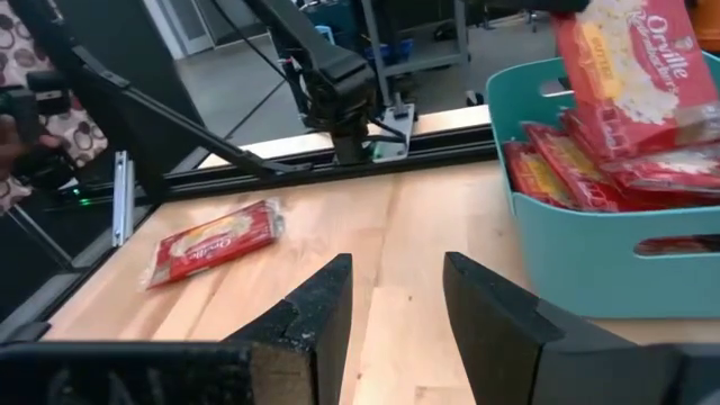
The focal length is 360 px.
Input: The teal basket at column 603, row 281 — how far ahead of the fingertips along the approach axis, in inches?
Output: 4.3 inches from the fingertips.
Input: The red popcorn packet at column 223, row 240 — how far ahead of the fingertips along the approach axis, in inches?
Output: 12.9 inches from the fingertips.
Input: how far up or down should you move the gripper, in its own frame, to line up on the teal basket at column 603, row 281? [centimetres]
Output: You'd move 7.5 centimetres down.
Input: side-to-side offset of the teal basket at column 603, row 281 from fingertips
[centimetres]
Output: Maybe 14.8 centimetres to the right.
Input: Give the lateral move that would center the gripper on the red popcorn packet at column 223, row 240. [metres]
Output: Probably 0.191 metres to the left.
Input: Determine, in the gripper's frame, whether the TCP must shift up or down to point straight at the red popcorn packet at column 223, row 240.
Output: It's down.
